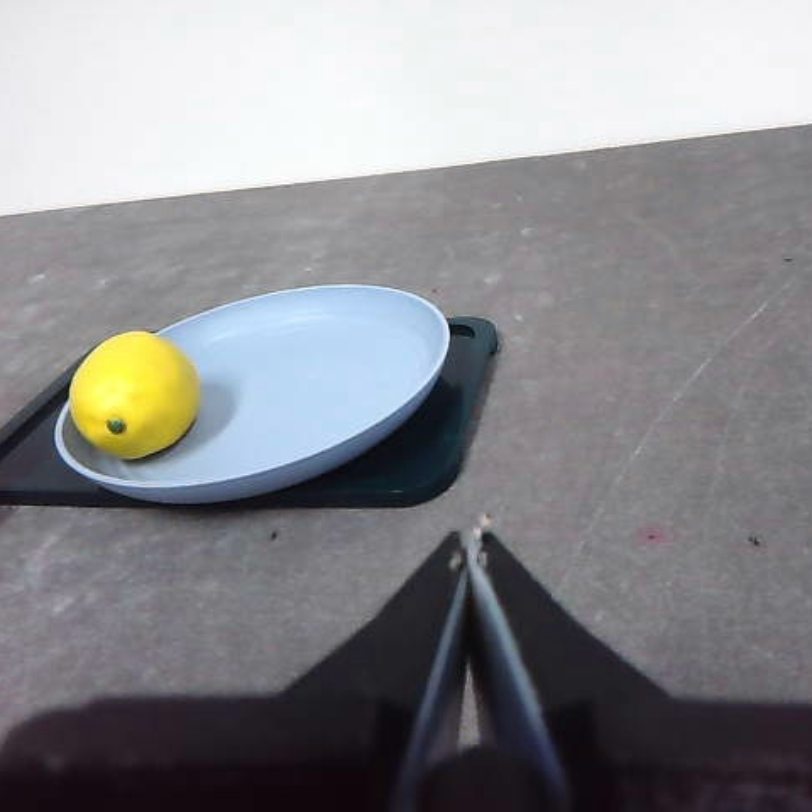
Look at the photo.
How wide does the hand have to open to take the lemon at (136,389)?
6.0 cm
